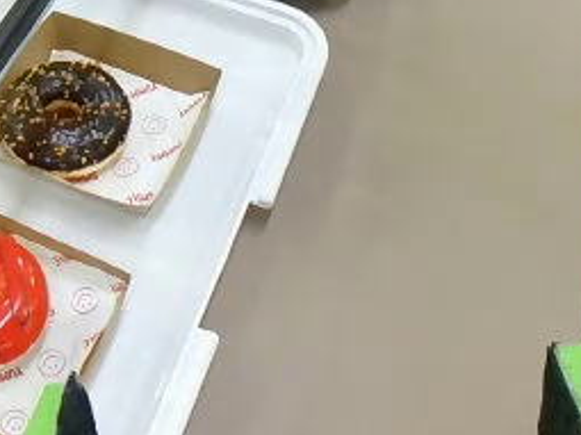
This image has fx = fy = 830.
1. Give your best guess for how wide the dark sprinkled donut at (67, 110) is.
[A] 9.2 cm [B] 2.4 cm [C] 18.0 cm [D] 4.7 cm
A
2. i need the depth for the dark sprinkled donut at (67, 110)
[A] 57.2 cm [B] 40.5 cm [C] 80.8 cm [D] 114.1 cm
A
